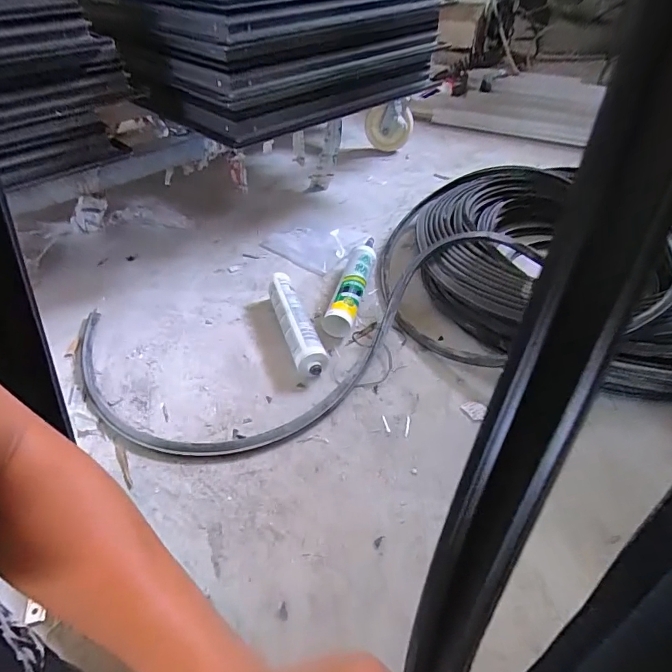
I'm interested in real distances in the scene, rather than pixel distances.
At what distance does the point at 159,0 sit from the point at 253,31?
0.228 meters

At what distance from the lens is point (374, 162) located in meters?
1.281

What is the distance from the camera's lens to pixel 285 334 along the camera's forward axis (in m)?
0.684

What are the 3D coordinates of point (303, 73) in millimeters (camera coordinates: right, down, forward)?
(-56, -460, 772)

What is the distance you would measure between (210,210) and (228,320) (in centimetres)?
59.3

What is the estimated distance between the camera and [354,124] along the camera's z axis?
53.49 inches

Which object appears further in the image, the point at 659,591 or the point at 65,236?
the point at 65,236

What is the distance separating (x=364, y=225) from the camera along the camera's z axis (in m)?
1.027

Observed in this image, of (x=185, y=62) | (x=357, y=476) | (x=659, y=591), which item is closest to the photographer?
(x=659, y=591)

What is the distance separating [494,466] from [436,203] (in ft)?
3.029

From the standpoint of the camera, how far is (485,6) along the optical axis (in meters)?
1.808

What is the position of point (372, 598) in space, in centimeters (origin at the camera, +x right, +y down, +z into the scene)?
(3.6, 26.4, 44.2)

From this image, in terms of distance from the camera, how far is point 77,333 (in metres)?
0.757

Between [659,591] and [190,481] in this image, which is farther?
[190,481]

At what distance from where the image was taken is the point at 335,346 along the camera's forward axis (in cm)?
71.6

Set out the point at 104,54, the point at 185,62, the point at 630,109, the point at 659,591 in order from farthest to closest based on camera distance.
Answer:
the point at 185,62 → the point at 104,54 → the point at 659,591 → the point at 630,109

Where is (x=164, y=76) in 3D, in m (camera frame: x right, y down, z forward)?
(-0.341, -0.516, 0.876)

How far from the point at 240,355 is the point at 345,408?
203mm

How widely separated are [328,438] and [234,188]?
0.845 m

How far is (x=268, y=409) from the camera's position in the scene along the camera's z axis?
628mm

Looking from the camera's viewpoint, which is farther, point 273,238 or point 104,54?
point 273,238

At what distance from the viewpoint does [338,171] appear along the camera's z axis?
1.224 meters
